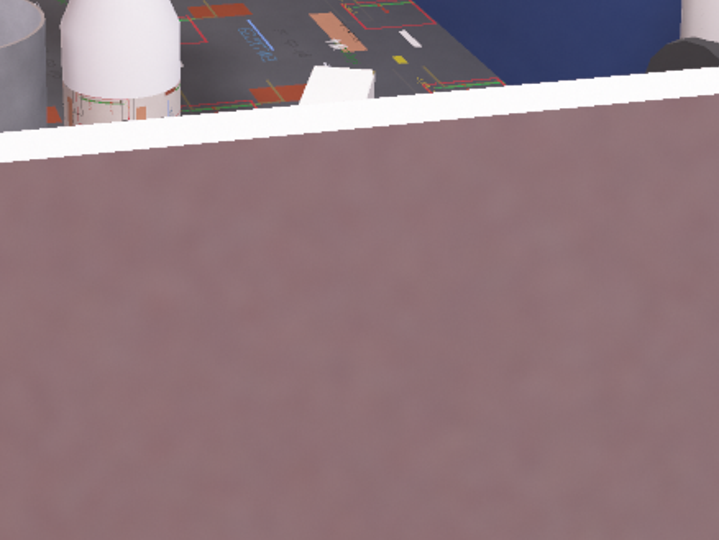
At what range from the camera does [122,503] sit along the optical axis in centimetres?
50.3

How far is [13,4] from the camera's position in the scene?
1.412 metres

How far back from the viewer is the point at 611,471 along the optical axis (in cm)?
56.0

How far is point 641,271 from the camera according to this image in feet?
1.728

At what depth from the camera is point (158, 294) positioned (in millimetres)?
475

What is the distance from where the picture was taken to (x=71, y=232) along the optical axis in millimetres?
458

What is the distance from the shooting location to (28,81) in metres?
1.338

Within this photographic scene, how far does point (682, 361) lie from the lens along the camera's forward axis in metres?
0.548
